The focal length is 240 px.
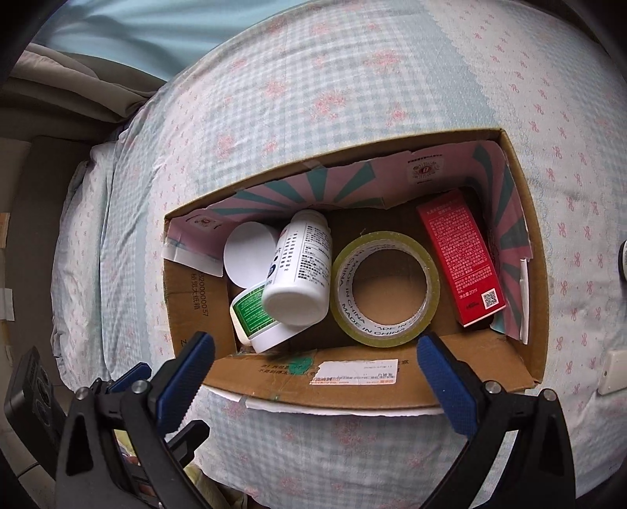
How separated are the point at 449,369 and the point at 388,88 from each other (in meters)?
0.287

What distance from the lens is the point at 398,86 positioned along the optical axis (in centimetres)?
21.5

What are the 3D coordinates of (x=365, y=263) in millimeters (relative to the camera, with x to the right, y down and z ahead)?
(47, 2, 222)

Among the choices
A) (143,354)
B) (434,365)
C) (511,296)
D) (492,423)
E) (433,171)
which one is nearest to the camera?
(492,423)

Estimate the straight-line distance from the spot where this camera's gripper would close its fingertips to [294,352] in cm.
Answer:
11.8

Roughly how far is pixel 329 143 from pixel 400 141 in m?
0.135

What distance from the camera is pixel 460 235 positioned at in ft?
0.544

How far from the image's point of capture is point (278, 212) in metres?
0.229

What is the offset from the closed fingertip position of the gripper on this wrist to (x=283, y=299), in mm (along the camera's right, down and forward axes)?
(-23, -11, 33)

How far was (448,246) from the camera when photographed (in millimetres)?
170

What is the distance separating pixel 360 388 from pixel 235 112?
1.322 feet

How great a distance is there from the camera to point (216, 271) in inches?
10.45

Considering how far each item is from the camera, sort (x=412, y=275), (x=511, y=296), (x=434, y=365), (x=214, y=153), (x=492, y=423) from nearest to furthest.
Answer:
(x=492, y=423) → (x=434, y=365) → (x=511, y=296) → (x=412, y=275) → (x=214, y=153)

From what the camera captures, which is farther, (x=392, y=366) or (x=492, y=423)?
(x=392, y=366)

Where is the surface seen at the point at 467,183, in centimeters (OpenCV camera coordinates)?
(13.9, -7.2, 18.0)

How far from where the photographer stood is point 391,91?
0.219 m

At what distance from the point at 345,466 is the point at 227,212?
0.320 metres

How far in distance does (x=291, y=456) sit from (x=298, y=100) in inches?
18.72

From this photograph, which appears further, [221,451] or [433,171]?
[221,451]

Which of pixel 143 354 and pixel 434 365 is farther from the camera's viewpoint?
pixel 143 354

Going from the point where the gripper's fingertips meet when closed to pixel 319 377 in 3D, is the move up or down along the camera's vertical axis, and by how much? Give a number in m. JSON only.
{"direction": "down", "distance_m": 0.052}

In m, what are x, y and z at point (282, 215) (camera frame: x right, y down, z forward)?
(-0.033, -0.046, 0.238)

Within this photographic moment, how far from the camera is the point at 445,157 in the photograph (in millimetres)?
143

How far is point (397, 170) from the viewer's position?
159 mm

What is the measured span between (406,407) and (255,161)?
0.307m

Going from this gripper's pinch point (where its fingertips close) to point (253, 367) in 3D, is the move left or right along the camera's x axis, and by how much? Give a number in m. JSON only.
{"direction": "left", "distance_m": 0.061}

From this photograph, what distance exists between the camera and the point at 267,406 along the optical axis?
150 millimetres
